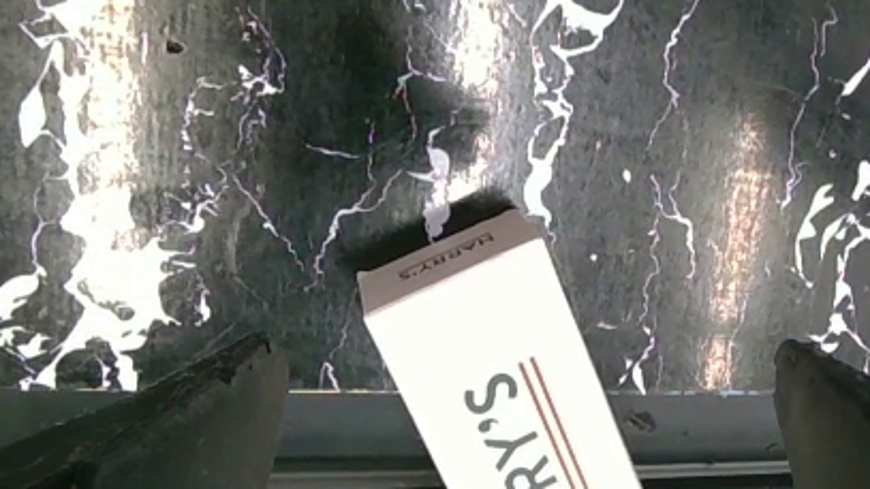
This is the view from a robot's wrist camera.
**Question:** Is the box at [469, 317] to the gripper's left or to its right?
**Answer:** Left.

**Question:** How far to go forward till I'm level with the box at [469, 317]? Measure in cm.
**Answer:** Roughly 6 centimeters.

